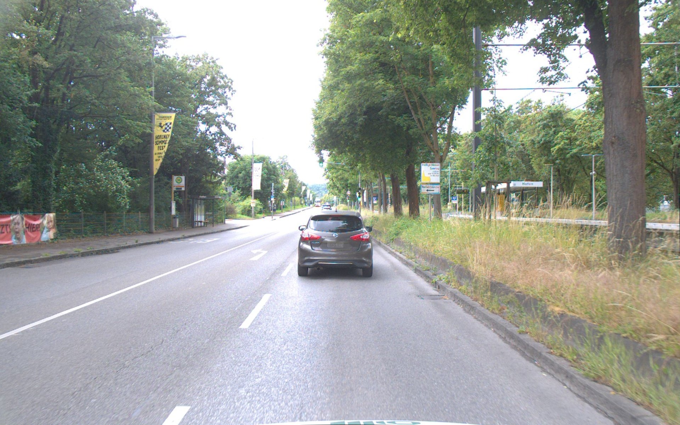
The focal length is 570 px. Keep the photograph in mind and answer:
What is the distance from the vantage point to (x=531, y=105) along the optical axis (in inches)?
2479

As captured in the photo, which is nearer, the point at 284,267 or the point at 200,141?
the point at 284,267

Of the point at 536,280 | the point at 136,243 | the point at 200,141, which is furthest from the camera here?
the point at 200,141

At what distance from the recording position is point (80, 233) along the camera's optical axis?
25.5m

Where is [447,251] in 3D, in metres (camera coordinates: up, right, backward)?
(-0.96, 2.43, -13.71)

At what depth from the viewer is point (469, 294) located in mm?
9667

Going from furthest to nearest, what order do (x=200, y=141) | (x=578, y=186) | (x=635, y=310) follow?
(x=200, y=141) → (x=578, y=186) → (x=635, y=310)

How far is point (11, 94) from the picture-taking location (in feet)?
62.0

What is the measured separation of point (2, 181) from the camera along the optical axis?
20.5 metres

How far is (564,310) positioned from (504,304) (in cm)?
206

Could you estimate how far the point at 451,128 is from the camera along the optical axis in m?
25.8

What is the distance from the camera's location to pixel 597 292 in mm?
5818

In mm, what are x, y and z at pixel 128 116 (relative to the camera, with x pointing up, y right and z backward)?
(4546, -11192, -29485)

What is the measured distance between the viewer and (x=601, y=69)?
979 cm

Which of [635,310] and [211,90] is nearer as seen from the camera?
[635,310]

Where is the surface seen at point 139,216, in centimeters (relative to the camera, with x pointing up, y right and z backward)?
(-38, -1163, -3226)

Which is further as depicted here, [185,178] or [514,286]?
[185,178]

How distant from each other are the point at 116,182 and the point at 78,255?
9068 mm

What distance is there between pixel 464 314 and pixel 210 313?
3.77 meters

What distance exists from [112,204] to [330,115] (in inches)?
512

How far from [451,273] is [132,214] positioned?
85.2 feet

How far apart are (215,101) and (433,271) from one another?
33.4 metres

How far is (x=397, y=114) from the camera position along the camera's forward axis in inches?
1109
